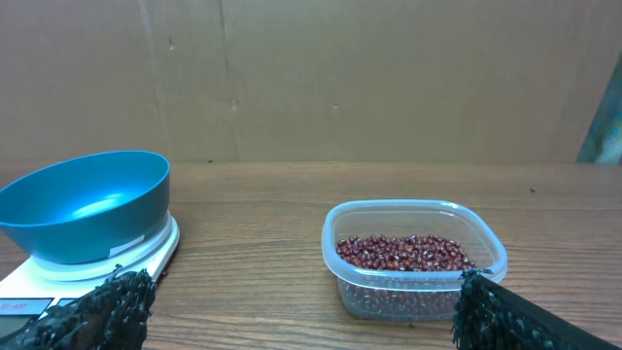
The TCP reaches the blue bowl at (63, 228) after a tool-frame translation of 21.8 cm left, 8.9 cm down and 15.9 cm forward.
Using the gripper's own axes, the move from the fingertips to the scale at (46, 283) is 26.5 cm left, 16.0 cm down and 16.7 cm forward.
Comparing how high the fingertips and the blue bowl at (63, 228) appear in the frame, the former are lower.
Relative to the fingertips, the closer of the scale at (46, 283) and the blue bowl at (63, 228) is the blue bowl.
